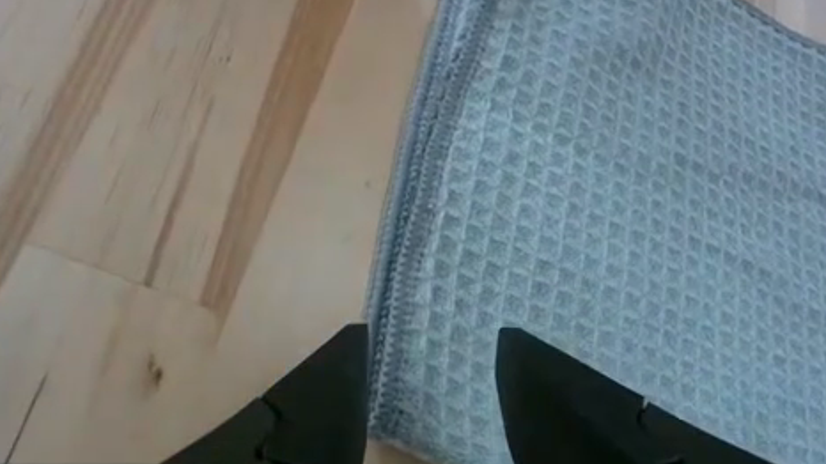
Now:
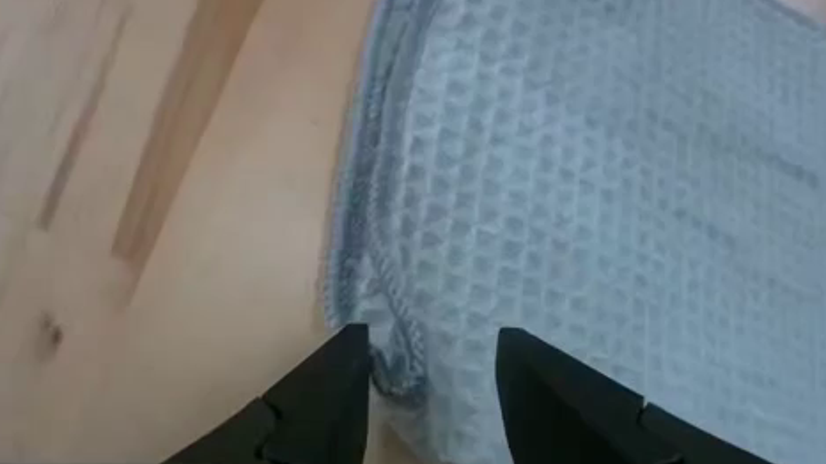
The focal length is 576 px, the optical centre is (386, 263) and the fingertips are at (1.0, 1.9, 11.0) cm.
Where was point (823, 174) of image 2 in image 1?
out of view
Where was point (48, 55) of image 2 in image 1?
[150, 144]
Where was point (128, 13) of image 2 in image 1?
[211, 103]
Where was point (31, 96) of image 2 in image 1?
[137, 178]
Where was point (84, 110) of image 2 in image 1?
[177, 187]
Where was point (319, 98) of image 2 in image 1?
[369, 161]
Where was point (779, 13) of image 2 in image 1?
[812, 51]
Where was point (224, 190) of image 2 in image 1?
[290, 247]
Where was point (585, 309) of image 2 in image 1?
[614, 341]
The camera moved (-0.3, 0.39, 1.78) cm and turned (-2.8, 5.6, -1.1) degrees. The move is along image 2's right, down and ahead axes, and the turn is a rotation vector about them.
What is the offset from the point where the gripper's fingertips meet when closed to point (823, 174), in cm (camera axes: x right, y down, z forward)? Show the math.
Match in image 1: out of view, so can't triangulate
Estimated depth ≈ 21.6 cm
Right of the camera ≈ 16.6 cm
Down from the camera ≈ -3.4 cm
From the fingertips = (right, down, depth) - fingertips = (16.6, -3.4, 21.6) - (1.0, 1.9, 11.0) = (15.6, -5.3, 10.6) cm
Between the fingers? no
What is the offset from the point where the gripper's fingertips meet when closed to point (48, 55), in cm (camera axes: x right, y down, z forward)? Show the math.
Match in image 1: (150, 144)
Lens distortion: small
Corrected for the turn = (150, 144) rotated by (2.8, -5.6, 1.1) degrees = (81, 103)
Disparity in y = 103 - 55 = 48 px
Pixels from centre = 103 - 263 = -160 px
Depth = (focal length * move down - pixels from centre * move ahead) / disparity = (576 * 0.39 - (-160) * 1.78) / 48 = (224.64 - (-284.8)) / 48 = 509.44 / 48 = 10.6 cm
Right of the camera = (x - centre x) * depth / focal length = (48 - 386) * 10.6 / 576 = -6.2 cm
Down from the camera = (y - centre y) * depth / focal length = (55 - 263) * 10.6 / 576 = -3.8 cm
From the fingertips = (right, down, depth) - fingertips = (-6.2, -3.8, 10.6) - (1.0, 1.9, 11.0) = (-7.2, -5.7, -0.4) cm
Between the fingers? no
